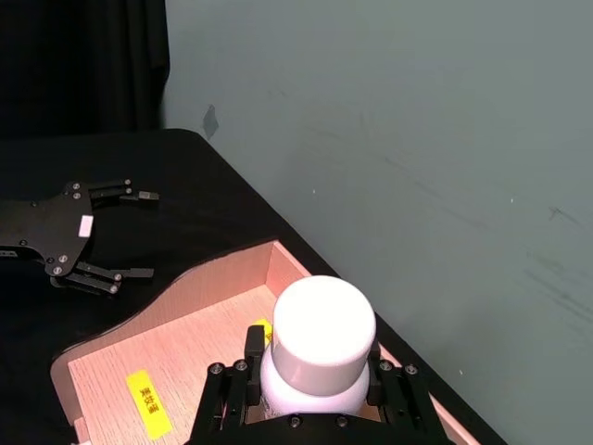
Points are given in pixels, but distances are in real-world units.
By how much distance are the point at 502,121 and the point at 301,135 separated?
284mm

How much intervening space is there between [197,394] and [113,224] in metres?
0.341

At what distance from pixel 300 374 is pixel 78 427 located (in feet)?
0.928

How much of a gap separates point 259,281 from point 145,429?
0.153 metres

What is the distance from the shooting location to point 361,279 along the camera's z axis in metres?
0.501

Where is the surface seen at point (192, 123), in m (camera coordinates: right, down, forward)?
(-0.235, -0.229, 0.841)

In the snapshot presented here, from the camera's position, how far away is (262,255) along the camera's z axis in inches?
12.94

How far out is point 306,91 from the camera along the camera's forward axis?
505 millimetres

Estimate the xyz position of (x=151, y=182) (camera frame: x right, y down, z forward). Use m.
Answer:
(-0.243, -0.069, 0.619)

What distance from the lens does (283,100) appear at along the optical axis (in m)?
0.550

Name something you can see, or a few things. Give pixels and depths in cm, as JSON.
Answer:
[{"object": "cap", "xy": [324, 328], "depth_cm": 11.6}]

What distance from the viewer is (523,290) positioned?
330 millimetres

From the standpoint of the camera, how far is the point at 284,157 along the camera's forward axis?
0.581 m

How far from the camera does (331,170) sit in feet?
1.646

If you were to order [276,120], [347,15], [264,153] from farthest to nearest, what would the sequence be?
[264,153] → [276,120] → [347,15]

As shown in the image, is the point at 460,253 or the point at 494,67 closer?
the point at 494,67

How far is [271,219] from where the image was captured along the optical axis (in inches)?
23.71
